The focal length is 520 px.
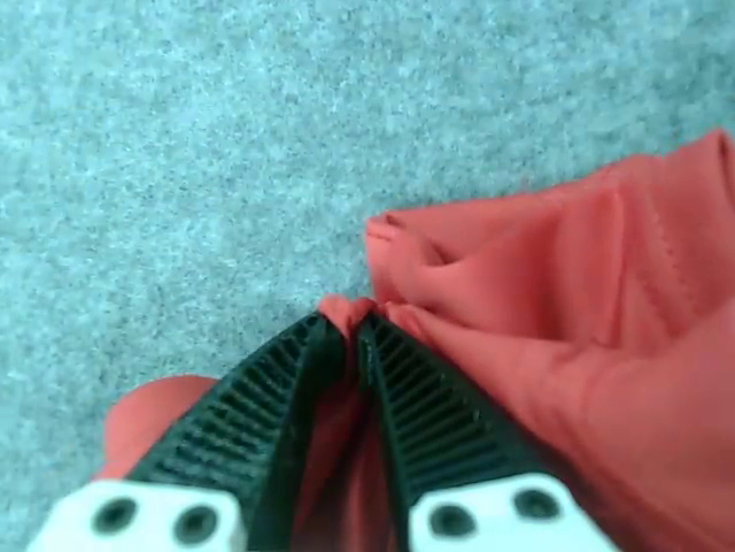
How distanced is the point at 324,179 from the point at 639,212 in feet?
0.241

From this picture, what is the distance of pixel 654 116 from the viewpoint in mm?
116

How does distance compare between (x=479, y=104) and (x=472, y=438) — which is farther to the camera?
(x=479, y=104)

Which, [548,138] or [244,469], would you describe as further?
[548,138]

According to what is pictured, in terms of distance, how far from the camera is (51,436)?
14.7cm

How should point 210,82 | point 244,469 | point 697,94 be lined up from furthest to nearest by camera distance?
point 210,82 > point 697,94 > point 244,469

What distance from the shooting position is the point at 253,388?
0.101 metres

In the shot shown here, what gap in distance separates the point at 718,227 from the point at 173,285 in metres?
0.128

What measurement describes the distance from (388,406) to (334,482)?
45 mm

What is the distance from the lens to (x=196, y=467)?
0.083 m

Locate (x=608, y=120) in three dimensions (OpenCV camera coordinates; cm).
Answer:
(5.6, -3.3, 11.8)

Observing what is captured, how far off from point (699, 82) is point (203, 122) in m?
0.118

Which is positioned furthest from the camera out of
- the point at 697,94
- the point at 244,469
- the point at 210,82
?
the point at 210,82

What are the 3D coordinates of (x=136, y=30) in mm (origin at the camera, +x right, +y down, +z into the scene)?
(-60, -64, 140)

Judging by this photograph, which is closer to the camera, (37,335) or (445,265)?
(445,265)

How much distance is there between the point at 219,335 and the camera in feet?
0.451

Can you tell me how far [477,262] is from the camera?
0.121 meters

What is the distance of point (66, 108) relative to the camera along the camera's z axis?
0.145 metres

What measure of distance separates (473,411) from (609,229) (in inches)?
2.22

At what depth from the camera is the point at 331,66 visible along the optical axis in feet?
0.428

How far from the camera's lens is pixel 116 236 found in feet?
0.468

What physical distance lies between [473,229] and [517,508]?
68mm

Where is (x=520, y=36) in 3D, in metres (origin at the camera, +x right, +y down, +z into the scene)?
(0.037, -0.054, 0.122)
